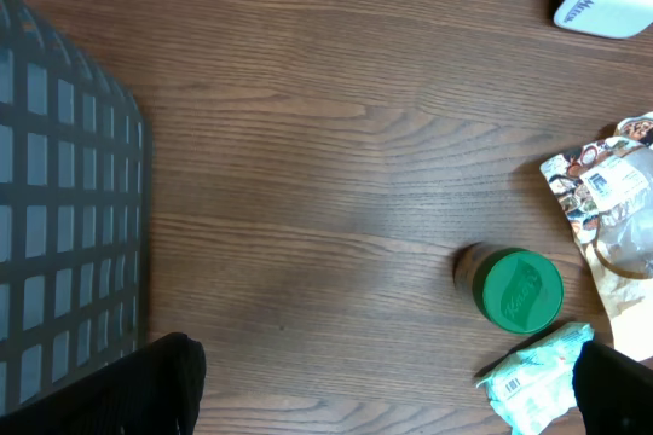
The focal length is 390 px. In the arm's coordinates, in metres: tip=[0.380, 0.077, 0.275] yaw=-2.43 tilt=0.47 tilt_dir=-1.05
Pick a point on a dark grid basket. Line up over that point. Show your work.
Dark grid basket: at (74, 137)
Where the gripper would land: (357, 254)
Error right in the image ≈ -0.165 m
Error up in the image ≈ 0.079 m
Image right, in the arm's axes = (cos(yaw), sin(yaw)) = (cos(-2.43), sin(-2.43)) = (-0.757, -0.653)
Image up, in the arm's axes = (-sin(yaw), cos(yaw)) = (0.653, -0.757)
Move = error right * image right + error up * image up = -0.165 * (-0.757, -0.653) + 0.079 * (0.653, -0.757) = (0.176, 0.048) m
Target = tip + move = (0.380, 0.077) + (0.176, 0.048) = (0.556, 0.125) m
Length of the move = sqrt(0.176^2 + 0.048^2) = 0.182 m
Lined up already (within 0.02 m)? 0.182 >= 0.02, so no
